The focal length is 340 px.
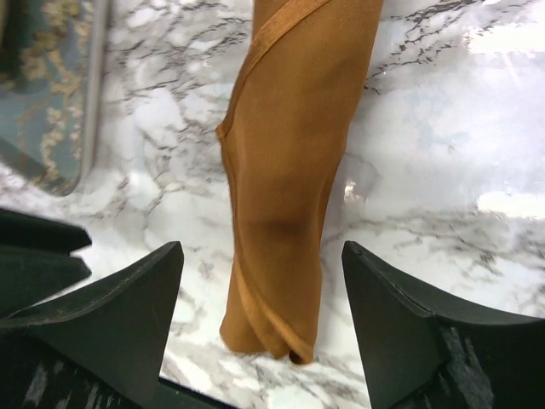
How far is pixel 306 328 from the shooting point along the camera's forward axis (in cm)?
20.3

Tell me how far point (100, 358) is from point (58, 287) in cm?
10.0

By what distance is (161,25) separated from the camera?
20.4 cm

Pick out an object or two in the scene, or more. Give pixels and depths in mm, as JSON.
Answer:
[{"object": "napkin", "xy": [289, 170], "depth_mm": 161}]

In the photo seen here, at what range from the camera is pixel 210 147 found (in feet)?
0.72

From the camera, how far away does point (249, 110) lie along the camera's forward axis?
15.9 centimetres

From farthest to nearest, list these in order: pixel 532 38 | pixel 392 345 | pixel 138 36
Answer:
pixel 138 36 → pixel 532 38 → pixel 392 345

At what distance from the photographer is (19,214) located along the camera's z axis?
170 mm

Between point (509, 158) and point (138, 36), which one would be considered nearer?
point (509, 158)

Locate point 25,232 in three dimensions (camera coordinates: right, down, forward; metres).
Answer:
(-0.129, 0.013, 0.170)

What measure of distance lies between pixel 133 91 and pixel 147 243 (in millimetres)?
120

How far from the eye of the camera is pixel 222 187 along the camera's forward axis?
227 mm

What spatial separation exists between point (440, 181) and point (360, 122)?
0.167ft

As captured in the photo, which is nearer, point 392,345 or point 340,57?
point 392,345

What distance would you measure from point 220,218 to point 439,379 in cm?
18.8

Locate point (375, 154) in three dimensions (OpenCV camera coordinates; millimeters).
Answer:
(54, -28, 178)

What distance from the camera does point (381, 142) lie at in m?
0.17

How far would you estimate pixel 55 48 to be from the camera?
238 millimetres
